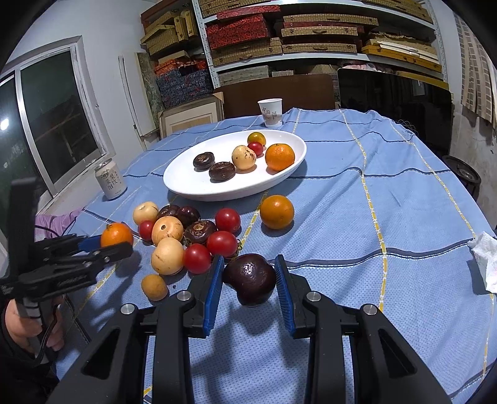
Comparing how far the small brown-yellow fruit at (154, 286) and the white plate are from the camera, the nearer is the small brown-yellow fruit.
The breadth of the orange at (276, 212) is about 1.4 inches.
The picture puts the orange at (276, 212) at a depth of 7.8 inches.
